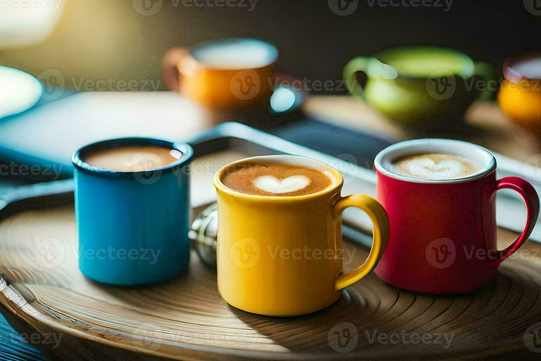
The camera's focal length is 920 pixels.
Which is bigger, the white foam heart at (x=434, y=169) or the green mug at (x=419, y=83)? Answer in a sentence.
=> In the comparison of the green mug at (x=419, y=83) and the white foam heart at (x=434, y=169), the larger is the green mug.
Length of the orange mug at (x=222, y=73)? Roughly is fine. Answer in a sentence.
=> The span of the orange mug at (x=222, y=73) along its longest direction is 12 cm.
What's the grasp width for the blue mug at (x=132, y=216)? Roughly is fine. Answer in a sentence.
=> The width across the blue mug at (x=132, y=216) works out to 8 cm.
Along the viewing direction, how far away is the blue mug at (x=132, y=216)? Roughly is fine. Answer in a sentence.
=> The camera sees the blue mug at (x=132, y=216) at a depth of 63 cm.
